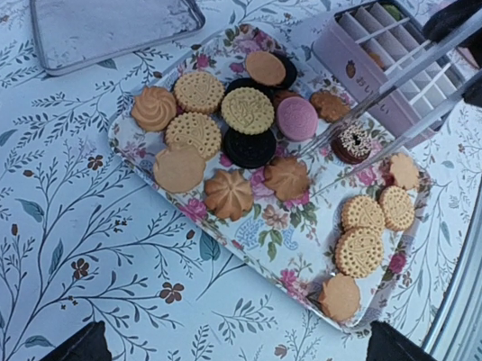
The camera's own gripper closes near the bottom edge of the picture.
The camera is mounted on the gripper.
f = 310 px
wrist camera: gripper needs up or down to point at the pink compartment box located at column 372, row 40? up
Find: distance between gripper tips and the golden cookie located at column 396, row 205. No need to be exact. approximately 258 mm
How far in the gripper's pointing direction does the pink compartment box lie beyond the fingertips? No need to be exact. approximately 295 mm
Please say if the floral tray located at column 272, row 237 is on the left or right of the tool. right
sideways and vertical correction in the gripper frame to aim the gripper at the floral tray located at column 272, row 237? right: 29 mm, down: 61 mm
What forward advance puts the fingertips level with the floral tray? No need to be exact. approximately 153 mm
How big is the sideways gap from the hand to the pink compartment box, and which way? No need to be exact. right: 159 mm
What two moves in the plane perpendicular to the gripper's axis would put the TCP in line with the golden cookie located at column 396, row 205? right: 164 mm, down: 53 mm
